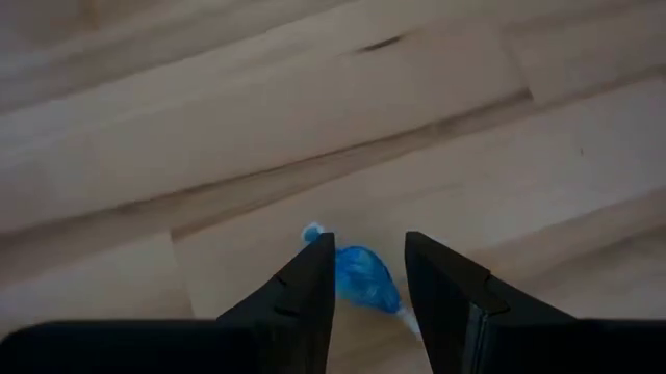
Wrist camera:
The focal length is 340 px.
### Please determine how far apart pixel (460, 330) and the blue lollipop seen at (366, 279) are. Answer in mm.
I'd say 55 millimeters.

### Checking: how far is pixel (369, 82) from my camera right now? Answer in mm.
Its depth is about 135 millimeters.

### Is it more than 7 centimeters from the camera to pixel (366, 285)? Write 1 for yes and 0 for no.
1

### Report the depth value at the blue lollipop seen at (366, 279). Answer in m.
Depth: 0.120 meters.

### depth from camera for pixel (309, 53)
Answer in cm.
The camera is 13.6 centimeters from pixel (309, 53).

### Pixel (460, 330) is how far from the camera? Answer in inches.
It's 2.6 inches away.

